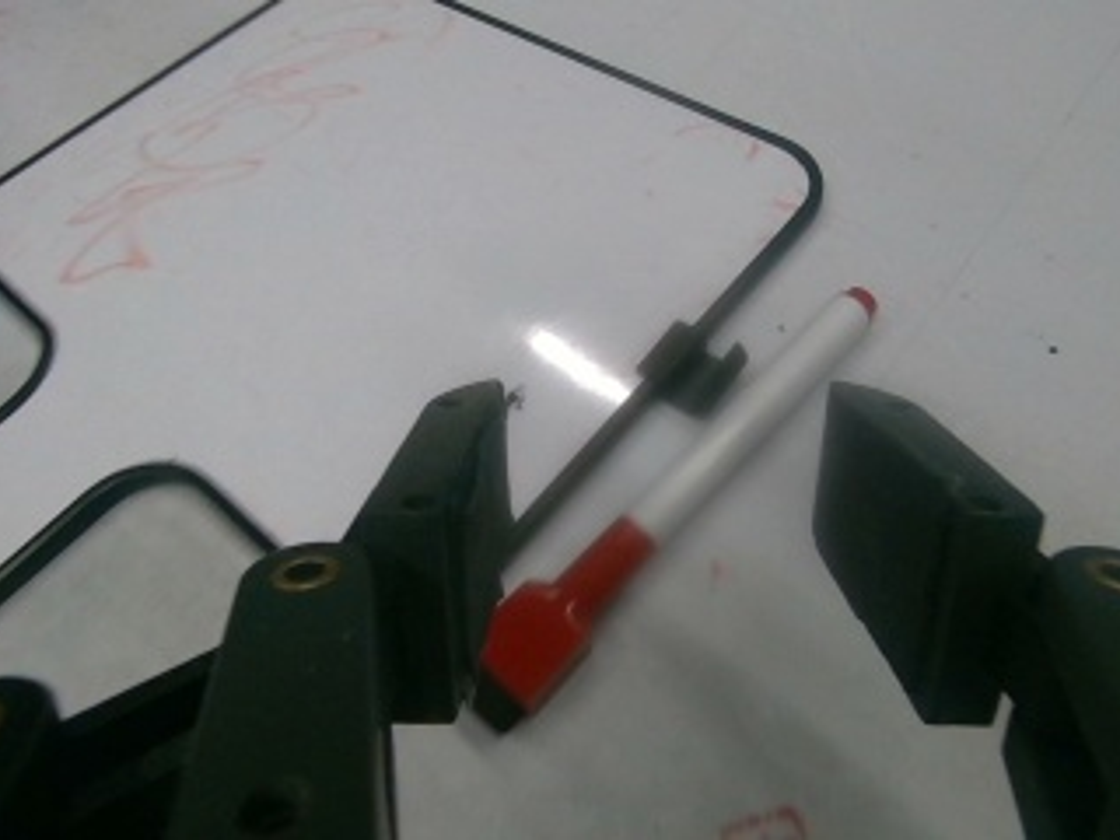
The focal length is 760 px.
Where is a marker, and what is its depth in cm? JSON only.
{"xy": [547, 617], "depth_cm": 13.7}
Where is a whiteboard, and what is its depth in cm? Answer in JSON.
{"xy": [390, 208], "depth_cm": 20.4}
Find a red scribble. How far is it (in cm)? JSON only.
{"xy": [211, 148], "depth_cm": 22.4}
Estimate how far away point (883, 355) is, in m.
0.171
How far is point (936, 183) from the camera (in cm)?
19.5
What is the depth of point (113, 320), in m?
0.192
